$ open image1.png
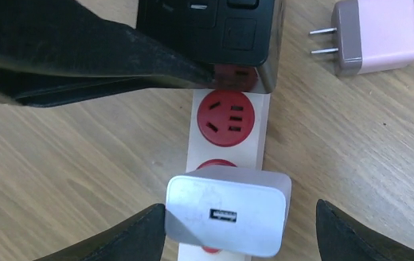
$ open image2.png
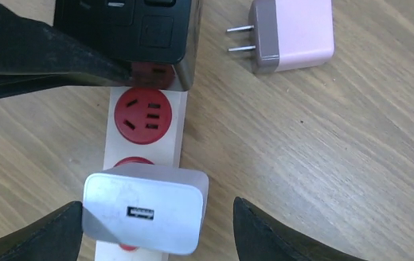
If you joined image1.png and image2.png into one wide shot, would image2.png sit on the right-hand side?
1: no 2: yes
2
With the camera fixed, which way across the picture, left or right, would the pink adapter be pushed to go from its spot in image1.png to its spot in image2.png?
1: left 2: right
1
